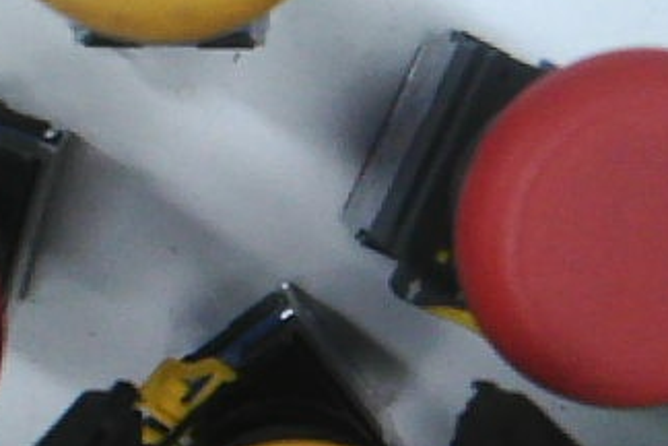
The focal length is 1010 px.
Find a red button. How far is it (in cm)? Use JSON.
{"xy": [636, 213], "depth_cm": 10.5}
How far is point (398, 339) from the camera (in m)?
0.184
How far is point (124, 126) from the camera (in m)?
0.172
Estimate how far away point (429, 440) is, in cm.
18.7
